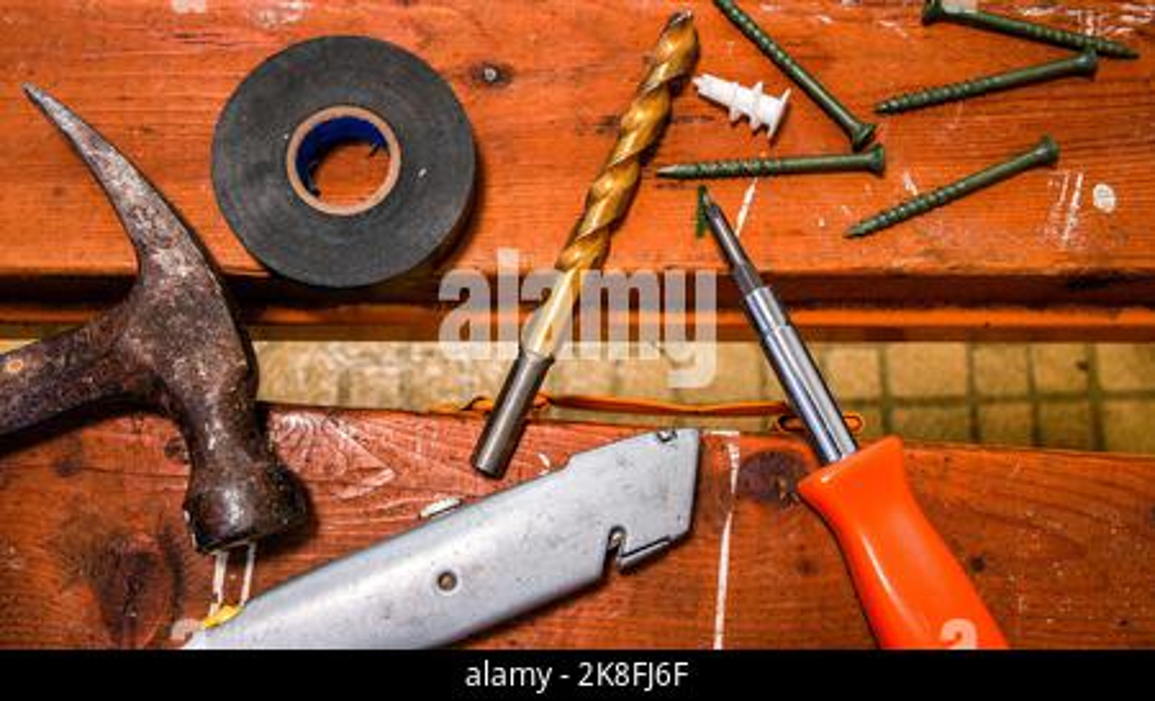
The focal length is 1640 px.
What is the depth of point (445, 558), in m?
0.399
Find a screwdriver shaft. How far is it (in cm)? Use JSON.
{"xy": [784, 347], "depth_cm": 39.8}
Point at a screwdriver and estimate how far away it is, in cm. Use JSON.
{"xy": [861, 491], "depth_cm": 39.5}
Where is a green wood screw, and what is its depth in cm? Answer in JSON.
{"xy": [778, 165], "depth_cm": 42.8}
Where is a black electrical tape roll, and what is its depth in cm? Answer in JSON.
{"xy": [327, 119], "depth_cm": 41.6}
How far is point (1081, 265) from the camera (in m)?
0.425
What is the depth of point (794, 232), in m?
0.427
